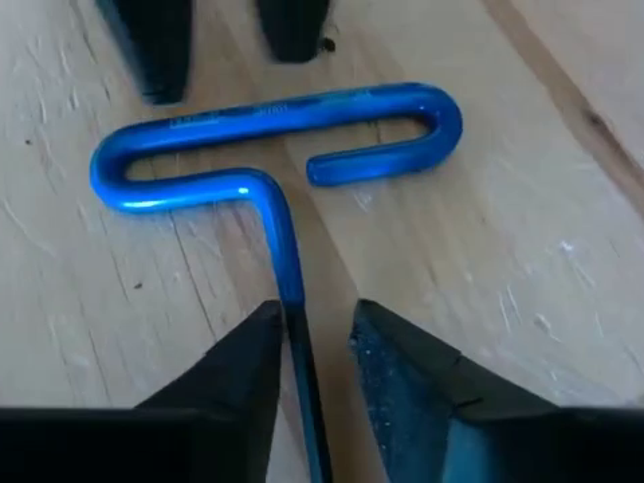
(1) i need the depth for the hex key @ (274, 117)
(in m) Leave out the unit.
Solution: 0.123
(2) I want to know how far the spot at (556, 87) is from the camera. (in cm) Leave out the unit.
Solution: 13.5
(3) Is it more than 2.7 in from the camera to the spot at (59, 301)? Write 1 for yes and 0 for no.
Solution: 1
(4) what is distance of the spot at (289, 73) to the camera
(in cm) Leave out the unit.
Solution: 13.4
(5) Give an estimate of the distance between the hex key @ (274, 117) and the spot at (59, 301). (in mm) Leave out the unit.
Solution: 77
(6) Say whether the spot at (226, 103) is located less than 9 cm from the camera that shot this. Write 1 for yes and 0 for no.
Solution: 0
